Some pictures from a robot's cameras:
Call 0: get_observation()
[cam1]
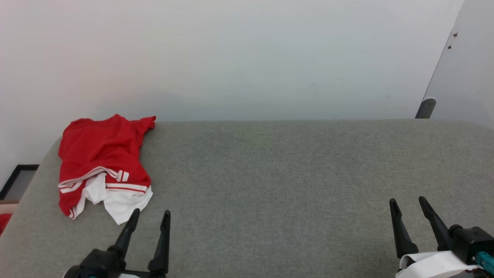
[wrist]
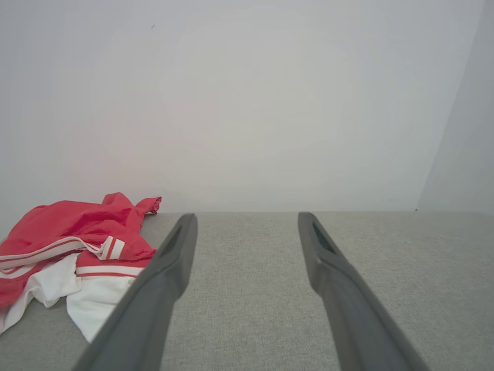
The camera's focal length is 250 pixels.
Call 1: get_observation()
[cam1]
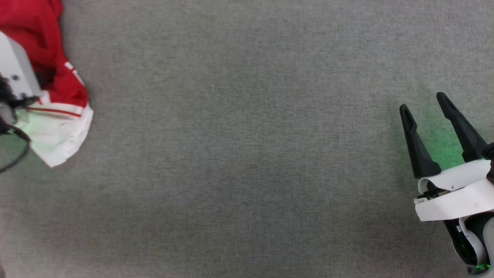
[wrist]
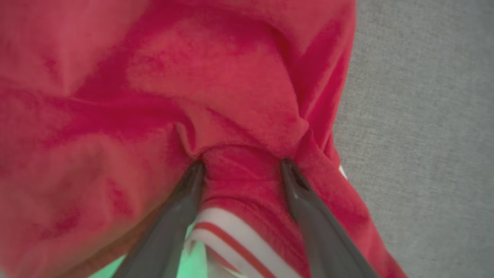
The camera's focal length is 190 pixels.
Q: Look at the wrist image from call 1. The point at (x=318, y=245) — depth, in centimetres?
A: ~6.2cm.
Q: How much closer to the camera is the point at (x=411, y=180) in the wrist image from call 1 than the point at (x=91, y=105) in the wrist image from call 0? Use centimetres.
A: 39.1cm.
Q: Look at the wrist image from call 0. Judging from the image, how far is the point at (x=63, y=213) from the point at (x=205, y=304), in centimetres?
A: ~22.8cm.
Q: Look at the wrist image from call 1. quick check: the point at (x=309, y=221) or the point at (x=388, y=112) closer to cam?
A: The point at (x=309, y=221).
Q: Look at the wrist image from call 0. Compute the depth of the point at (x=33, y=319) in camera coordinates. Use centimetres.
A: ~25.6cm.
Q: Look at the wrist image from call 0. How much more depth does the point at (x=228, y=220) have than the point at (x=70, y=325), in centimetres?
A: ~14.1cm.
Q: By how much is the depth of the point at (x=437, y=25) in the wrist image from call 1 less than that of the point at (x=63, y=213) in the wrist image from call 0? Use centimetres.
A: 24.2cm.
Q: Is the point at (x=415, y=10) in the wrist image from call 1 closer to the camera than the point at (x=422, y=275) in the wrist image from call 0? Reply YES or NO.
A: YES.
